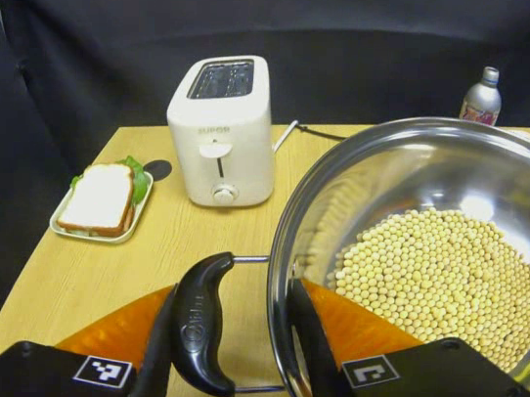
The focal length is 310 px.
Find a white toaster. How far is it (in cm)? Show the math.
Pixel: (221, 135)
Edge pixels: (173, 136), (272, 128)
Size in pixels = sqrt((272 - 173)**2 + (136 - 128)**2) = 99 px
Actual size ~ 11.2 cm
Depth = focal length * actual size / size in pixels = 310 * 11.2 / 99 = 35.1 cm
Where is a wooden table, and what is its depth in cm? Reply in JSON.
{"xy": [92, 277], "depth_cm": 32.0}
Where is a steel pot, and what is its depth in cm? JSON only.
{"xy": [483, 179], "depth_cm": 20.0}
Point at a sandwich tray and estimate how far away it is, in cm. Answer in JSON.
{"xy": [103, 200], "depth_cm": 38.0}
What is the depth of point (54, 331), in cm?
24.9
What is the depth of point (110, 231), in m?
0.35
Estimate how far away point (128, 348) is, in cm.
8.0
